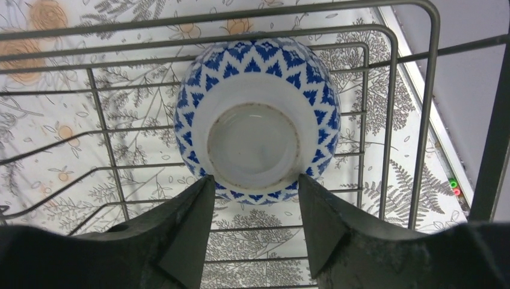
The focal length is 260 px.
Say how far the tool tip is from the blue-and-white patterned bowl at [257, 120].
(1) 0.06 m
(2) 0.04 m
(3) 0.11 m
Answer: 2
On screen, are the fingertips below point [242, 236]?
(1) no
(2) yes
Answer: 1
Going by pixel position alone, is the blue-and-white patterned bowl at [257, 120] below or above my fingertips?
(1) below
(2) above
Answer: 2
